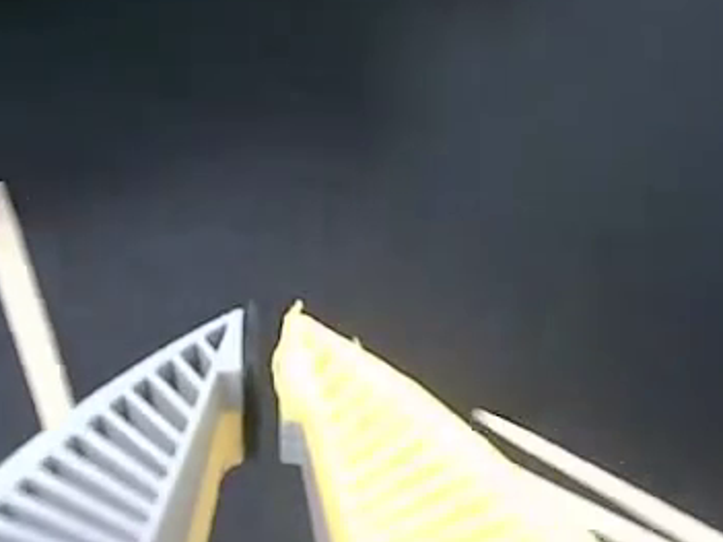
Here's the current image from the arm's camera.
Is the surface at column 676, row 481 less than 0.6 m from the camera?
Yes
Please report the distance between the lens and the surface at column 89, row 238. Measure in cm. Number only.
43
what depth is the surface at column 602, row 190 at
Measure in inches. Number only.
17
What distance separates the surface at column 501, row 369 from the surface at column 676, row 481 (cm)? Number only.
8
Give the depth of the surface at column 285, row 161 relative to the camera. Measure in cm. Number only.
44
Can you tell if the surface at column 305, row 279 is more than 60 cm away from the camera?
No
